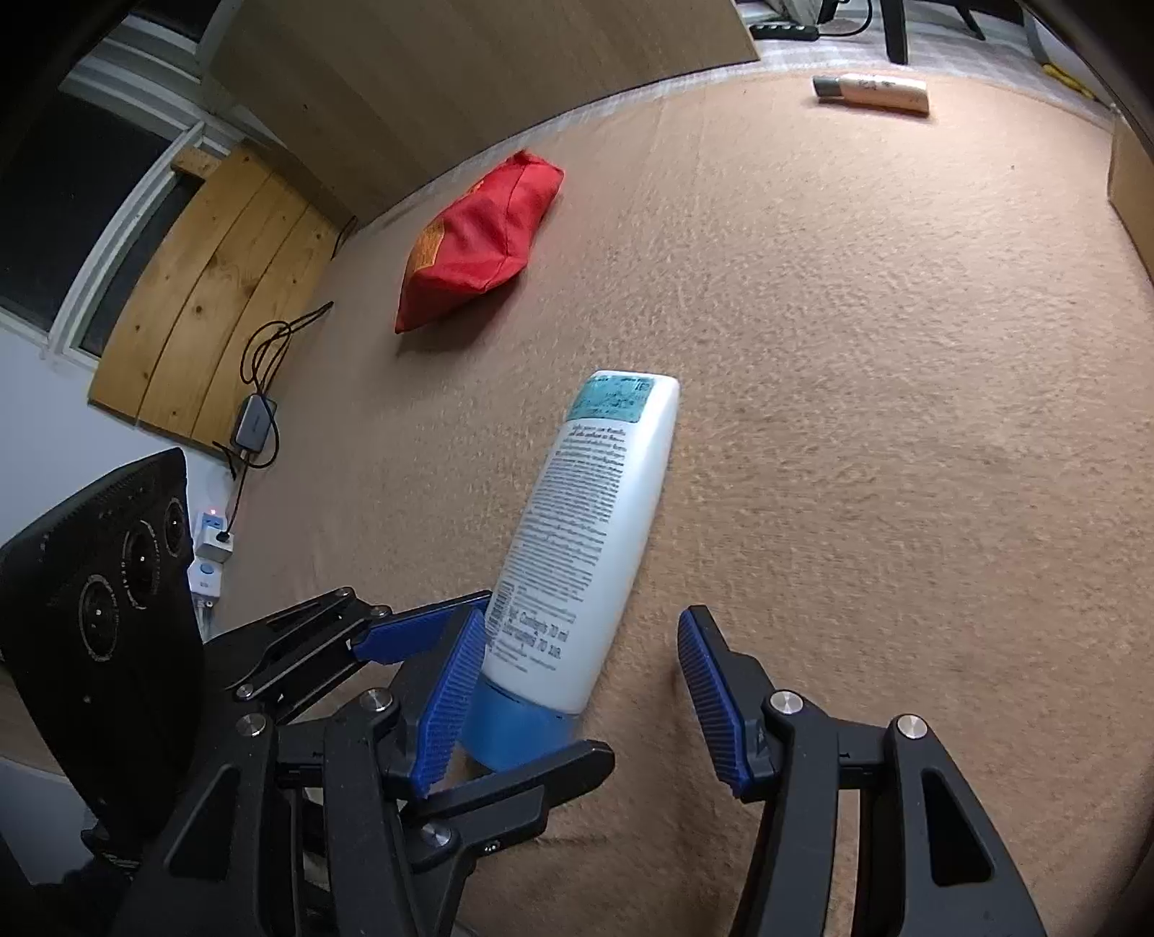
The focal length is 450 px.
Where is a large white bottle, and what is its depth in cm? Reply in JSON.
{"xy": [562, 587], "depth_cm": 13.0}
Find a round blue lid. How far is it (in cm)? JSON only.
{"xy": [511, 730], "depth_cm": 12.5}
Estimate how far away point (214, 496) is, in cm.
46.2
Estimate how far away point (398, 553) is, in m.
0.223
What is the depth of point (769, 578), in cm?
12.4
